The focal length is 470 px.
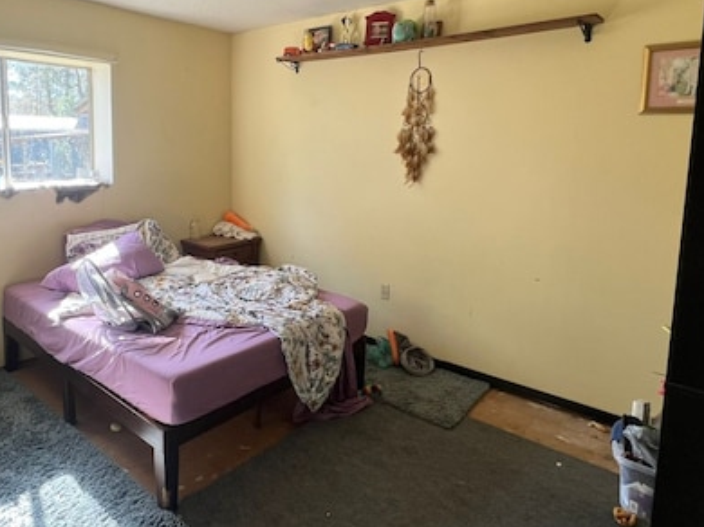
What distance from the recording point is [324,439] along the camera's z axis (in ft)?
8.44

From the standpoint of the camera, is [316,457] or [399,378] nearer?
[316,457]

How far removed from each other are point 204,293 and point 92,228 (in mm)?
1143

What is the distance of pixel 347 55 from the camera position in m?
3.27

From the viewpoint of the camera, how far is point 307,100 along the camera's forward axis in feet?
12.0

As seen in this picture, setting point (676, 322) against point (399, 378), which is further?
point (399, 378)

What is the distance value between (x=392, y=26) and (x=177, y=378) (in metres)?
2.56

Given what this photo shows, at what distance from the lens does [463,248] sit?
3.18 metres

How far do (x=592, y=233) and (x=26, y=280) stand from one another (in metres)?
3.55

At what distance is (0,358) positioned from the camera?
3.12 m

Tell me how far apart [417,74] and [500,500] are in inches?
95.9

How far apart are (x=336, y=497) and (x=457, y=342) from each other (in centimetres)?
146

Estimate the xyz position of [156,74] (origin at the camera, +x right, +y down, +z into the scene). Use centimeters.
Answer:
(-157, -152, 353)

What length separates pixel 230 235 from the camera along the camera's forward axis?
13.8 ft

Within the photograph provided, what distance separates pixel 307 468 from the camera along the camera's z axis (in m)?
2.35

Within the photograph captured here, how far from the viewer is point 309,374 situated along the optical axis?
99.7 inches

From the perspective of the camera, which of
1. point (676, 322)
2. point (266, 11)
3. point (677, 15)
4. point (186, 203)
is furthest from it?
point (186, 203)

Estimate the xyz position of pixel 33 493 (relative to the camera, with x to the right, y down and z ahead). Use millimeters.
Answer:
(-1349, 952, 2075)

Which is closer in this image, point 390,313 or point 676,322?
point 676,322

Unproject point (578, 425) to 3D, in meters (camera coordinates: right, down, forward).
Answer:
(1.24, 0.86, 2.87)

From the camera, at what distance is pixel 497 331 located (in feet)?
10.4

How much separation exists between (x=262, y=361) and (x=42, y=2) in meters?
2.76

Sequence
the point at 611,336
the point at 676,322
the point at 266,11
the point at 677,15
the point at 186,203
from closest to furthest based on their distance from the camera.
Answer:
the point at 676,322
the point at 677,15
the point at 611,336
the point at 266,11
the point at 186,203
